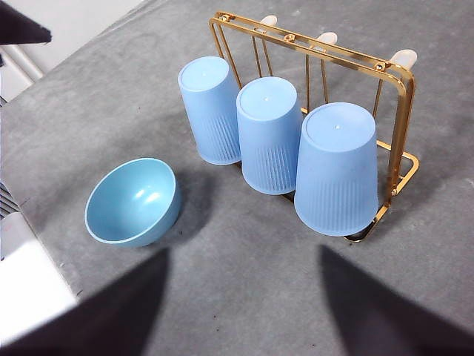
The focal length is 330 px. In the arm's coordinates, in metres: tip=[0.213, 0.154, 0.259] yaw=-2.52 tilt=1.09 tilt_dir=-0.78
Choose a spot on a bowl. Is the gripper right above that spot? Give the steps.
Bowl: at (132, 202)
Spot straight below the gripper: below the picture
Error right in the picture ≈ -0.220 m
Error up in the picture ≈ 0.207 m
Picture right, in the arm's axes = (cos(yaw), sin(yaw)) = (cos(-2.52), sin(-2.52)) = (-0.813, -0.582)
Picture up, in the arm's axes = (-sin(yaw), cos(yaw)) = (0.582, -0.813)
Move = error right × picture right + error up × picture up = -0.220 × (-0.813, -0.582) + 0.207 × (0.582, -0.813) = (0.299, -0.040) m
Goal = tip + move = (0.213, 0.154) + (0.299, -0.040) = (0.512, 0.114) m
Distance to move = √(0.299² + (-0.040)²) = 0.302 m
Lined up (within 0.02 m)? 0.302 ≥ 0.02, so no
